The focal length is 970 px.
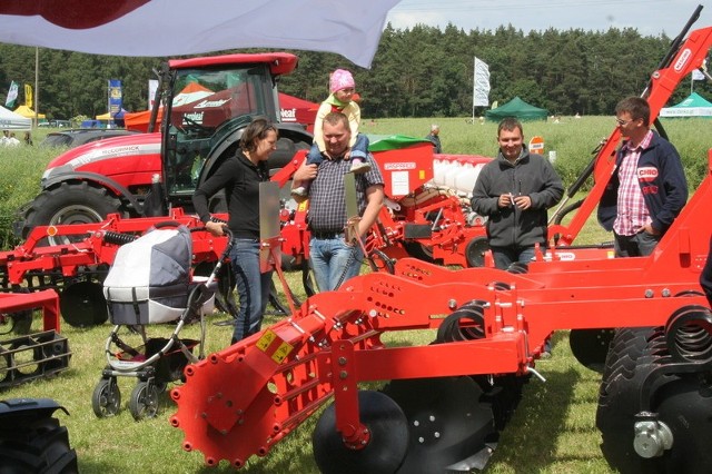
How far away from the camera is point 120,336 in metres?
8.57

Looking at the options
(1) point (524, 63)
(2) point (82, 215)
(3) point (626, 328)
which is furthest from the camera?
(1) point (524, 63)

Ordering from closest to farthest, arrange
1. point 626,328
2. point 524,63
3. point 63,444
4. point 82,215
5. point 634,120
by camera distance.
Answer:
1. point 63,444
2. point 626,328
3. point 634,120
4. point 82,215
5. point 524,63

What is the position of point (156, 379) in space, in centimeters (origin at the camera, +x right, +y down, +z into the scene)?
(-129, 92, 627)

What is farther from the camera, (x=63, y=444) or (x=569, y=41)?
(x=569, y=41)

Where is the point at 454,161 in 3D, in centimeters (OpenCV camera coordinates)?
(166, -127, 1642)

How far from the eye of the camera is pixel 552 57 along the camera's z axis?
233ft

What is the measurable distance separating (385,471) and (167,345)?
82.1 inches

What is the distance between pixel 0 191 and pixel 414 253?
21.3ft

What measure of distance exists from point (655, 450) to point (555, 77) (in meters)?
68.7

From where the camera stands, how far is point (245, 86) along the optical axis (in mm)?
11664

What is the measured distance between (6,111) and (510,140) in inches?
1082

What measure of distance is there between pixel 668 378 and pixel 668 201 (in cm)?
248

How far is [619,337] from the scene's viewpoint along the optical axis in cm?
504

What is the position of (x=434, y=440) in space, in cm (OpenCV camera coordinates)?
(38, 99, 476)

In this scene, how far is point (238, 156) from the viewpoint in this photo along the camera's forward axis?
6.59m

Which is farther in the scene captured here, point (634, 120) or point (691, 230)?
point (634, 120)

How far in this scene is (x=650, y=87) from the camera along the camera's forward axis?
9672mm

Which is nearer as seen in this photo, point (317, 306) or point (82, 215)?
point (317, 306)

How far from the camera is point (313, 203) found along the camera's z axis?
19.9 feet

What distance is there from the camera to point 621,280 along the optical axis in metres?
5.23

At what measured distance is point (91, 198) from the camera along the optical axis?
11.0m

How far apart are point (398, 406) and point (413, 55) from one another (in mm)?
49779
